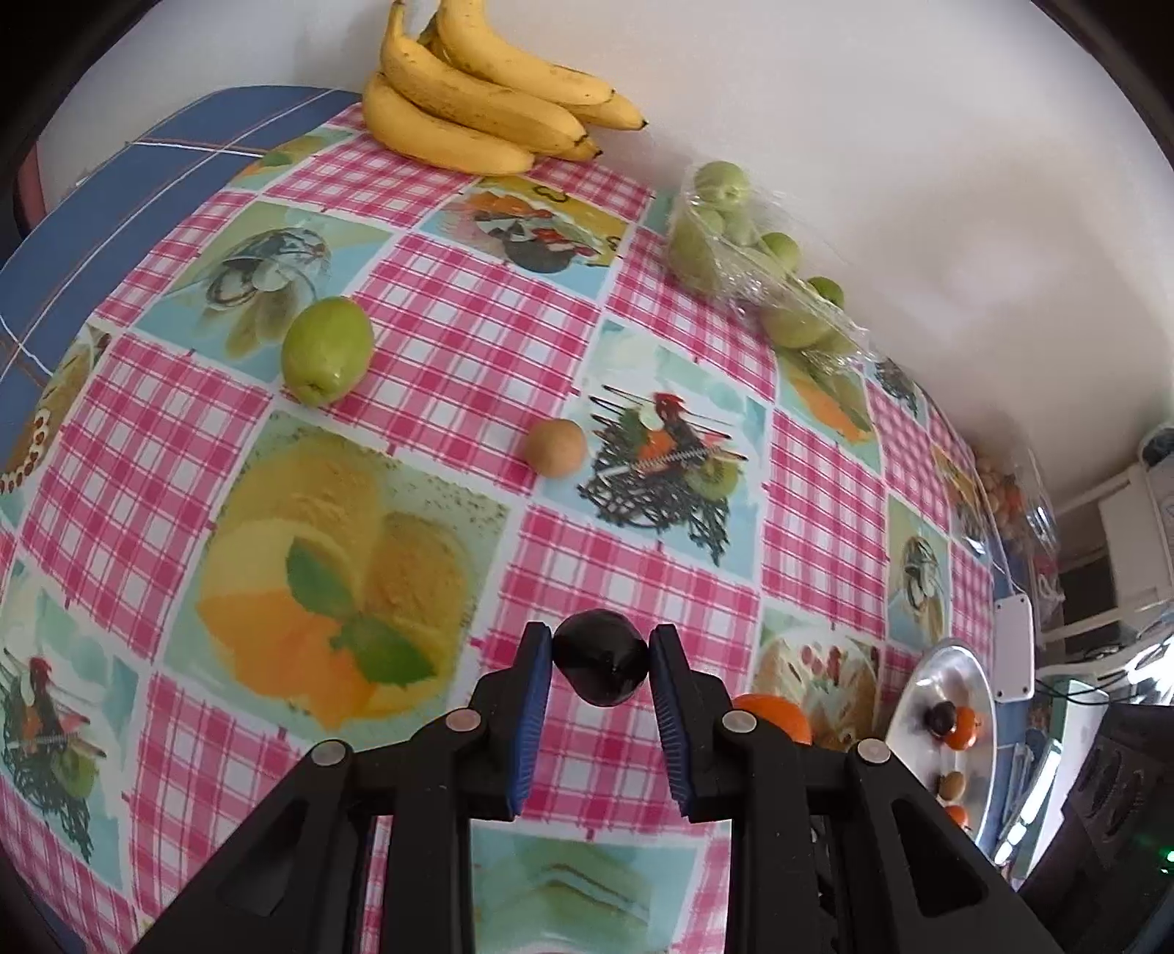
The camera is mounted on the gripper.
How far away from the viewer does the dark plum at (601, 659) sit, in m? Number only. 0.110
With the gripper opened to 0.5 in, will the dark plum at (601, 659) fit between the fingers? no
